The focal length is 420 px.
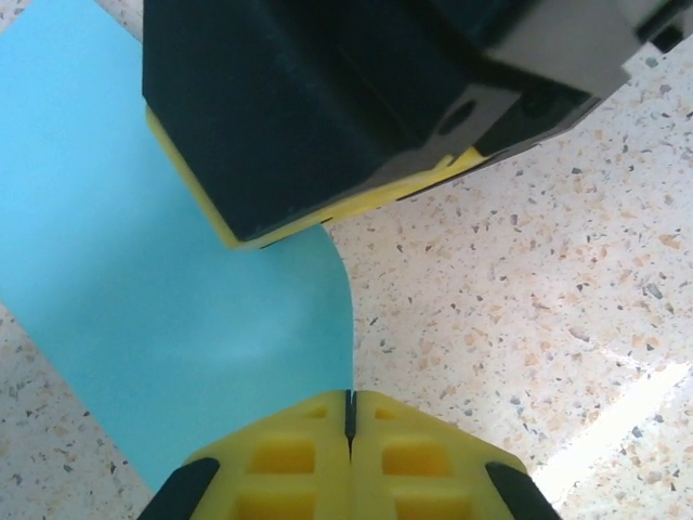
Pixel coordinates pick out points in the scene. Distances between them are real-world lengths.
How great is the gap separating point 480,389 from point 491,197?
6.1 centimetres

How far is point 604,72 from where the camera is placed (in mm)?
62

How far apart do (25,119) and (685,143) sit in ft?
0.752

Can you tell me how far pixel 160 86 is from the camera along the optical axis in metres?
0.076

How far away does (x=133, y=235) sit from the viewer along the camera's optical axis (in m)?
0.146

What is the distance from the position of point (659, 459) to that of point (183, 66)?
15.4 centimetres

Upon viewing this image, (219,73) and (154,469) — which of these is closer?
(219,73)

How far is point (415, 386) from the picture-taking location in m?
0.129

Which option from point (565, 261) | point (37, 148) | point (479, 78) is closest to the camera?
point (479, 78)

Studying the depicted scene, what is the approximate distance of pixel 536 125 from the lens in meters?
0.075

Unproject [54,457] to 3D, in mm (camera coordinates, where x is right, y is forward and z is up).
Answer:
(-95, 136, -64)

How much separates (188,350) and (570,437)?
11.9 centimetres

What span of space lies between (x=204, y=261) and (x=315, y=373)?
5.3cm

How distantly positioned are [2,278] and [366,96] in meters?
0.157

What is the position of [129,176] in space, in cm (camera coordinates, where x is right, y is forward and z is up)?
(-7.8, 15.0, 3.0)

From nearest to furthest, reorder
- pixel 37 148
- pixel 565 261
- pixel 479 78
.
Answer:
pixel 479 78, pixel 565 261, pixel 37 148

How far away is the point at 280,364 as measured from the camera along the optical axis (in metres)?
0.134

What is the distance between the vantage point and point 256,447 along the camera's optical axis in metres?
0.067

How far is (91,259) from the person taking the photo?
0.146 metres

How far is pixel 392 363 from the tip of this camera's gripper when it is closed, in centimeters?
4.0

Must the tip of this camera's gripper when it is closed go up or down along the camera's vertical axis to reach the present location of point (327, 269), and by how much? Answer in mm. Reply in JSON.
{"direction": "up", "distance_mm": 31}

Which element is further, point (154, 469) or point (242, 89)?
point (154, 469)

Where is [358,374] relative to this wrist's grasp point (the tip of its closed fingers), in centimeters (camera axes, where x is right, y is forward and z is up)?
(0.3, 3.8, -0.1)

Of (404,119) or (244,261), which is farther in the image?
(244,261)

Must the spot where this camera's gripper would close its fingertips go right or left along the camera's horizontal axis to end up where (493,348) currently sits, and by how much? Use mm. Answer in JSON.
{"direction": "right", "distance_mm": 44}

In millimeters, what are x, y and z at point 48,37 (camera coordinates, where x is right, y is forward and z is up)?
(-112, 157, 84)

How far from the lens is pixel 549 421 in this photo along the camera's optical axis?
123mm
